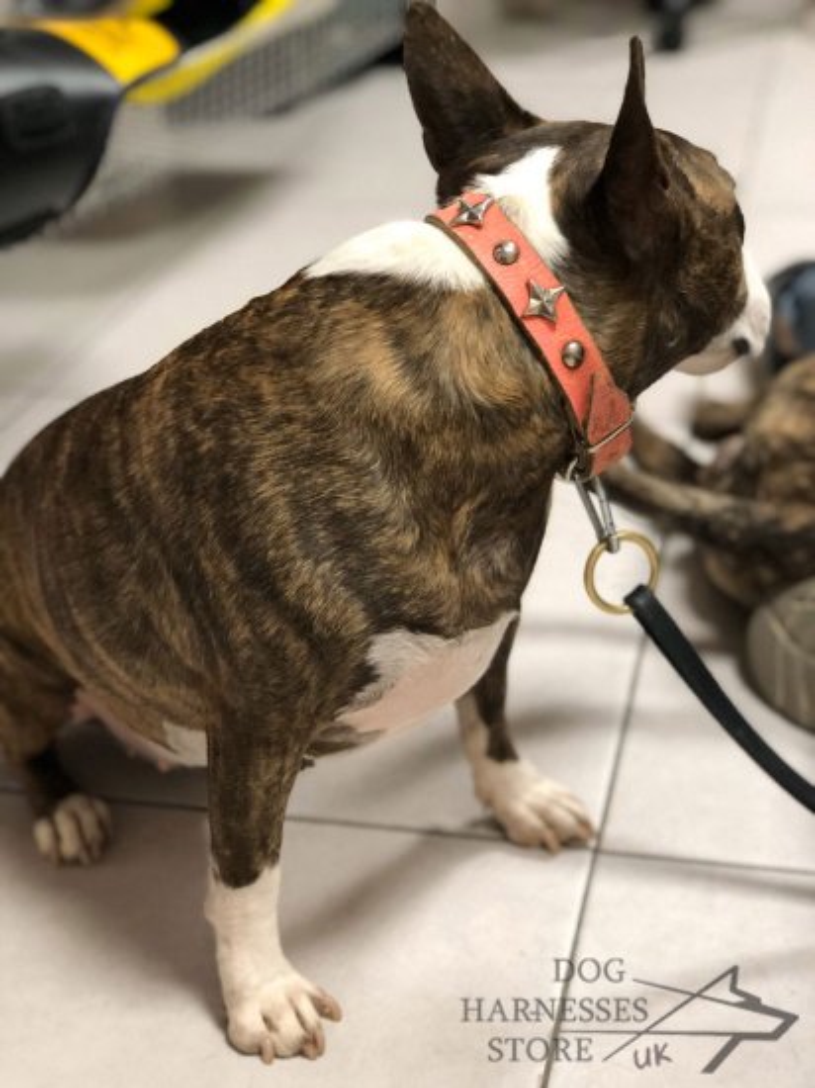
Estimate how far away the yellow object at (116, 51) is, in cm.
240.4
